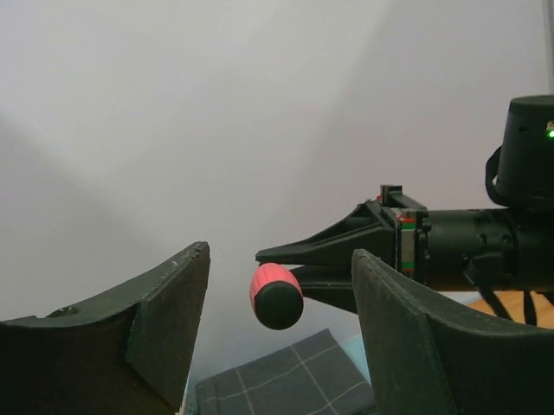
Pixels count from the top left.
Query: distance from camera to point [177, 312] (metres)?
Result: 0.107
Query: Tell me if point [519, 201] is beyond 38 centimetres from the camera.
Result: no
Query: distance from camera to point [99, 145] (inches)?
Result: 19.9
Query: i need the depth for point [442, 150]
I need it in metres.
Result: 0.638
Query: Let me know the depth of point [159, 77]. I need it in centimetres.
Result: 51.3
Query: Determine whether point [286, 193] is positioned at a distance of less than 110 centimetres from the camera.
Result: yes
